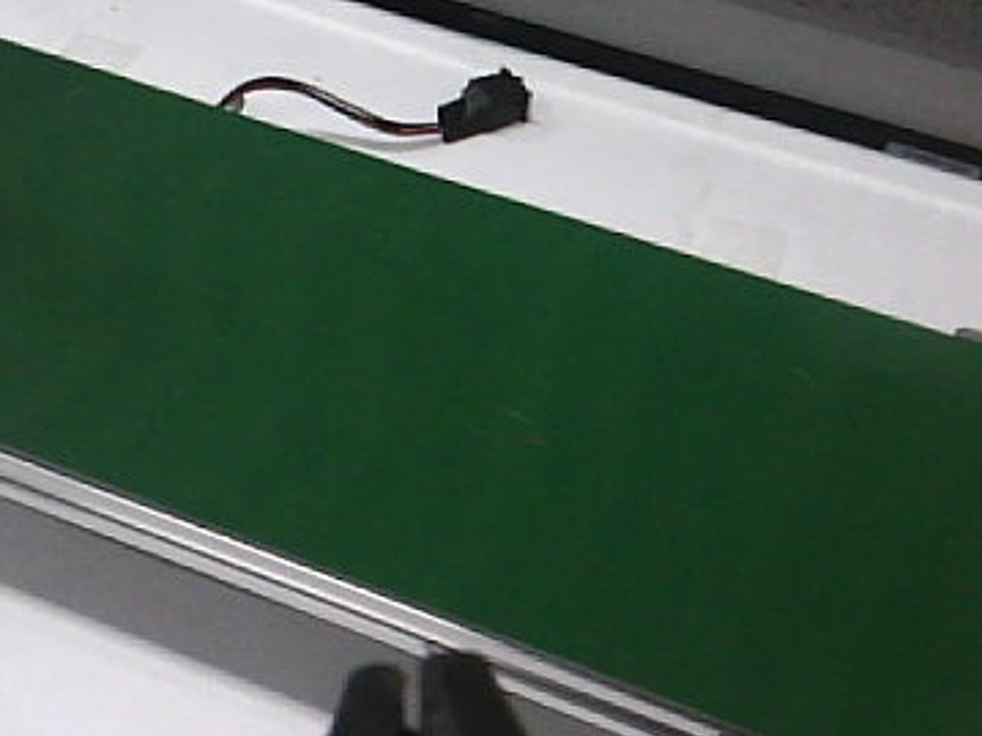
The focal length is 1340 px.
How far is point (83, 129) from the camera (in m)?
0.43
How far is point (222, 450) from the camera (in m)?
0.35
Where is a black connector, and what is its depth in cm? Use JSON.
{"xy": [491, 102], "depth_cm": 54.4}
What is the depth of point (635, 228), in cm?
51.4
